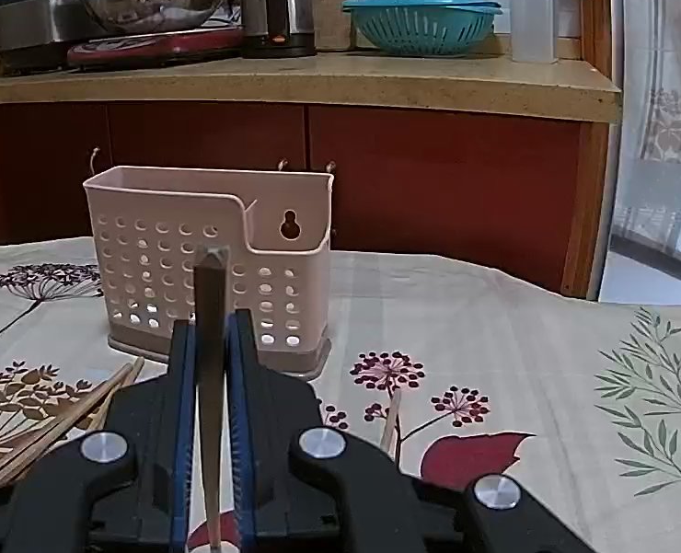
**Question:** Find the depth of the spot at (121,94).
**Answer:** 797 mm.

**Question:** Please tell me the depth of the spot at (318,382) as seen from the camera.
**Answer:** 423 mm.

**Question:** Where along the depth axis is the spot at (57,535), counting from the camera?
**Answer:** 60 mm.

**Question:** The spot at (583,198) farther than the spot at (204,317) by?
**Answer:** 546 mm.

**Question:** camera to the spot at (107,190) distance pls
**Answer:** 382 mm.

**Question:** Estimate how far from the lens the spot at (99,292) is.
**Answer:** 541 mm.

